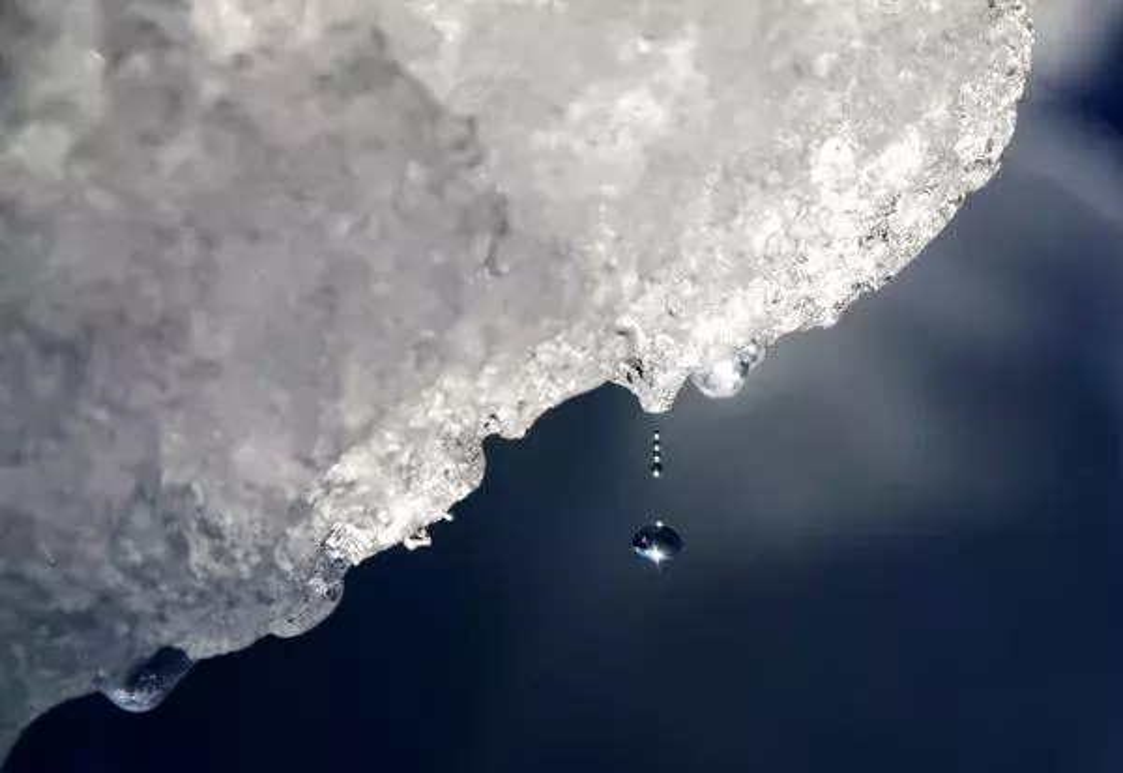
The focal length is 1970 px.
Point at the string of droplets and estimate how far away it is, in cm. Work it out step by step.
Position in the image: (657, 532)
Edges: (656, 431), (657, 566)
Span in the image = sqrt((657 - 656)^2 + (566 - 431)^2) = 135 px
Real span ≈ 1.3 cm
Distance = focal length * real span / span in the image = 1970 * 1.3 / 135 = 19.0 cm
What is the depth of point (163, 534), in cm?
13.8
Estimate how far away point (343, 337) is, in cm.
13.8
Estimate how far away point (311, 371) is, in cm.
13.8
